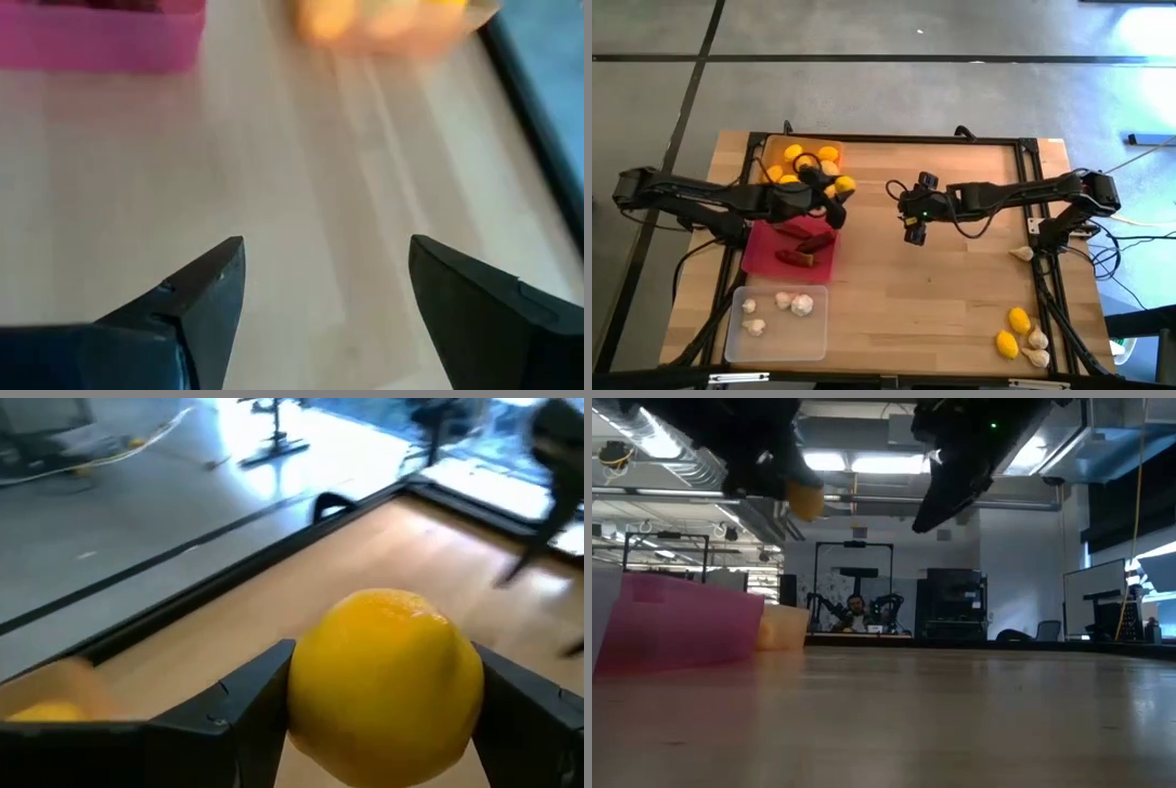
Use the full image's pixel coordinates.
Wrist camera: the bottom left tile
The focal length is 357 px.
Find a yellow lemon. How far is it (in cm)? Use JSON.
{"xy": [384, 686], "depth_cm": 7.5}
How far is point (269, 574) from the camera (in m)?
0.473
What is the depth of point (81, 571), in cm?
169.7
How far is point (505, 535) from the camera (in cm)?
60.7
